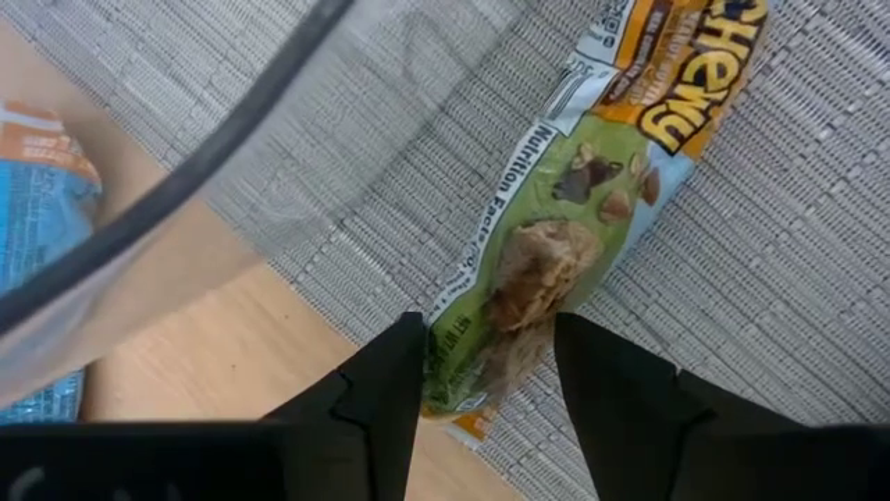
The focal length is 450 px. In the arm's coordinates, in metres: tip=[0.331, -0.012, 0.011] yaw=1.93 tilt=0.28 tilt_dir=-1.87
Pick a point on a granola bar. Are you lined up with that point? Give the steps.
Granola bar: at (556, 237)
Where the gripper would land: (491, 328)
Error right in the image ≈ 0.014 m
Error up in the image ≈ 0.025 m
Image right, in the arm's axes = (cos(yaw), sin(yaw)) = (cos(1.93), sin(1.93)) = (-0.352, 0.936)
Image up, in the arm's axes = (-sin(yaw), cos(yaw)) = (-0.936, -0.352)
Move = error right × image right + error up × image up = 0.014 × (-0.352, 0.936) + 0.025 × (-0.936, -0.352) = (-0.028, 0.004) m
Target = tip + move = (0.331, -0.012) + (-0.028, 0.004) = (0.303, -0.008) m
Length of the move = √((-0.028)² + 0.004²) = 0.028 m
Lined up (within 0.02 m)? 0.028 ≥ 0.02, so no
